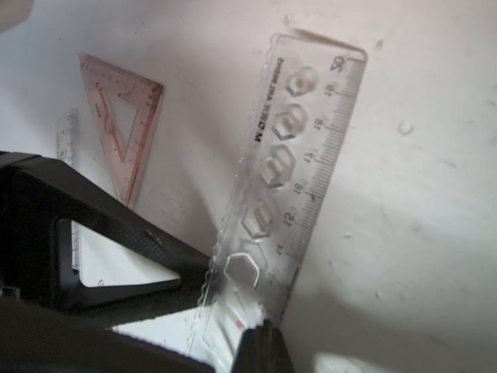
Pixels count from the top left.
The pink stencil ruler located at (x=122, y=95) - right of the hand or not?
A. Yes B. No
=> B
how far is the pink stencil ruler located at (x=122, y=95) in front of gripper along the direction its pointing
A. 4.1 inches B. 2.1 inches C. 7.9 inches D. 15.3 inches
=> A
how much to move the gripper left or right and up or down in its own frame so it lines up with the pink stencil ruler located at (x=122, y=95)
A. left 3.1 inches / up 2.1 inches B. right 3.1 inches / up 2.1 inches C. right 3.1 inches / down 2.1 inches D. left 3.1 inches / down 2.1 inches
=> A
